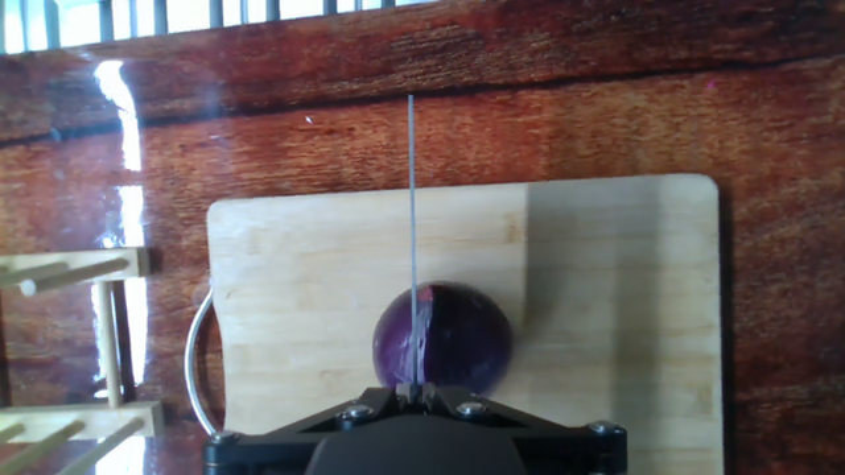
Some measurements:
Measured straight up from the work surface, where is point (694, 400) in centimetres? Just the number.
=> 1.7
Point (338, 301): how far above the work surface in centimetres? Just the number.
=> 1.7
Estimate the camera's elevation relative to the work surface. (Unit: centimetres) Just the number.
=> 41.0
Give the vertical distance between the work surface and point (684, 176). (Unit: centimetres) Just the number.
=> 1.6
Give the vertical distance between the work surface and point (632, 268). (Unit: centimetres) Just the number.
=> 1.8
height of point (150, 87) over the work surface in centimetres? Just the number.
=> 0.0
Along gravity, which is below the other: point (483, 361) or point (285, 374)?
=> point (285, 374)
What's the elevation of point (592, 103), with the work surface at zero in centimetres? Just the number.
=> 0.0
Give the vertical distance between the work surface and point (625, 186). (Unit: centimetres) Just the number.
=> 1.7
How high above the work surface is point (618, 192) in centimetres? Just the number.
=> 1.8
